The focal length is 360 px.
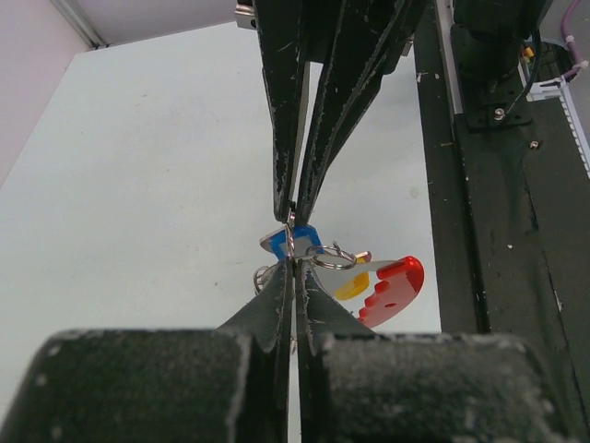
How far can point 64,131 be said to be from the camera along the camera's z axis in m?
0.656

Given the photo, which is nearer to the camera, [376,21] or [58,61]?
[376,21]

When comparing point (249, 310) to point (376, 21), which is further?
point (376, 21)

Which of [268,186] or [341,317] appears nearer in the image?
[341,317]

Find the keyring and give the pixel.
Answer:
[392, 288]

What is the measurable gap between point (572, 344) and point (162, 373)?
387 mm

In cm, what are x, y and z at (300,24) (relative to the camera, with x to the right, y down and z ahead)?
(0.1, -6.6, 11.8)

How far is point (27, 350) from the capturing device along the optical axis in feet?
1.479

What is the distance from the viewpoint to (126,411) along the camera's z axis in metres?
0.031

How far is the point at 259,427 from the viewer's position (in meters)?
0.051

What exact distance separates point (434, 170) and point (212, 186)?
29.5 cm

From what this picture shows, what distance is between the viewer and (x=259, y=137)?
529 mm

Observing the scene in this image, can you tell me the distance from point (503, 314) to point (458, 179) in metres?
0.164

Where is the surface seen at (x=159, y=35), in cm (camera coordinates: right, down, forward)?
(-32.3, -43.7, 82.8)

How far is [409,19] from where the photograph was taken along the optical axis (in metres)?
0.126

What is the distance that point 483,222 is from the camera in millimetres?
385

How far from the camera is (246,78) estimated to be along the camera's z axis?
60.3cm

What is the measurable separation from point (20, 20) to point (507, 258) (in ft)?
2.974
